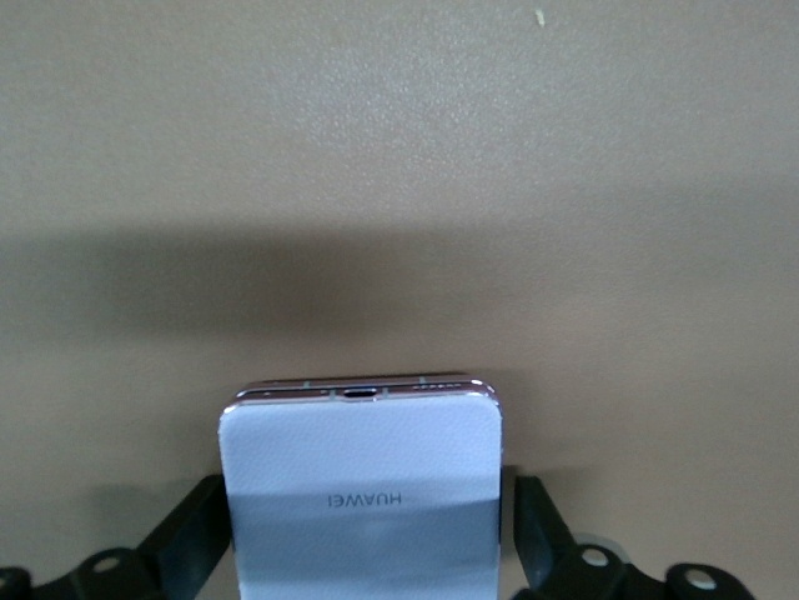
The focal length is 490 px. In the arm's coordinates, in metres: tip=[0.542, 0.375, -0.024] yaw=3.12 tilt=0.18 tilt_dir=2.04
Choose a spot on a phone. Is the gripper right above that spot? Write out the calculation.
Phone: at (362, 481)
Going straight down, the gripper lands at: (373, 488)
Gap right in the image ~ -0.004 m
Gap up in the image ~ 0.024 m
Image right, in the arm's axes = (cos(yaw), sin(yaw)) = (cos(3.12), sin(3.12)) = (-1.000, 0.022)
Image up, in the arm's axes = (-sin(yaw), cos(yaw)) = (-0.022, -1.000)
Move = gap right * image right + gap up * image up = -0.004 * (-1.000, 0.022) + 0.024 * (-0.022, -1.000) = (0.003, -0.024) m
New position = tip + move = (0.542, 0.375) + (0.003, -0.024) = (0.545, 0.351) m
Distance to move = sqrt(0.003**2 + (-0.024)**2) = 0.024 m
Lined up (within 0.02 m)? 0.024 >= 0.02, so no
